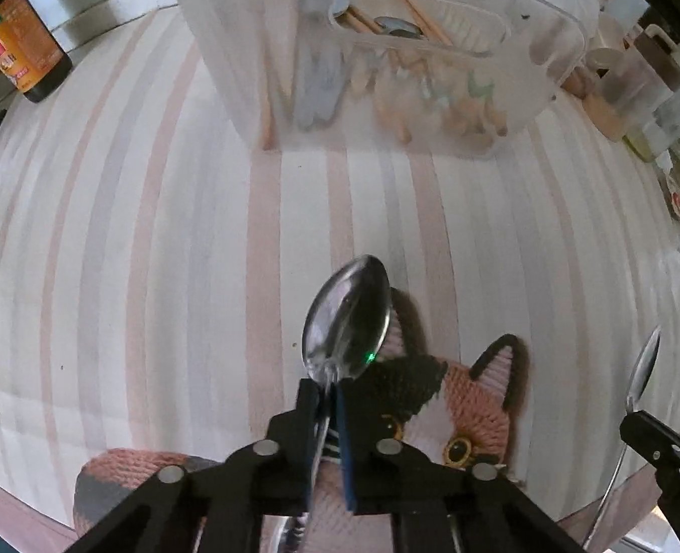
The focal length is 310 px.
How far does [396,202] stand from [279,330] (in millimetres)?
82

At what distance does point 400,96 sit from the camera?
115mm

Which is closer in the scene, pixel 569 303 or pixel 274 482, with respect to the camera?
pixel 274 482

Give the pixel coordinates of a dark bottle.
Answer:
[27, 50]

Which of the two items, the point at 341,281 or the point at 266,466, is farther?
the point at 341,281

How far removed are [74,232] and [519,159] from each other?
0.903 ft

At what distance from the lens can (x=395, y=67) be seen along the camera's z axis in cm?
9.7

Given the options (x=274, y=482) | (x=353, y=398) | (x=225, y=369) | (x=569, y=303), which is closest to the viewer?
(x=274, y=482)

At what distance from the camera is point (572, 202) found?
0.161 m

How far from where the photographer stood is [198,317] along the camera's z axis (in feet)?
0.412

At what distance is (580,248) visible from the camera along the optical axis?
0.500 feet

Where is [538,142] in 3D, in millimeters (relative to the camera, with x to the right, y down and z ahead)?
(140, -98, 170)

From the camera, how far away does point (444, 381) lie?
0.127 metres

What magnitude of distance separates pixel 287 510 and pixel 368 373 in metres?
0.072

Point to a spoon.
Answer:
(347, 317)

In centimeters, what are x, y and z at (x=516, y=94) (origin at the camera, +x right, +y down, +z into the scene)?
(7.9, -8.3, 10.3)

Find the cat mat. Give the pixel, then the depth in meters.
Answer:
(466, 408), 0.124 meters

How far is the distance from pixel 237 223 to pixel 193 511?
0.389ft

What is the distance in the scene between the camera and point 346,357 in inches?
4.44

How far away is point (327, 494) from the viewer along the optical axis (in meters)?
0.110

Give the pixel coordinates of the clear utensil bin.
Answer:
(371, 55)
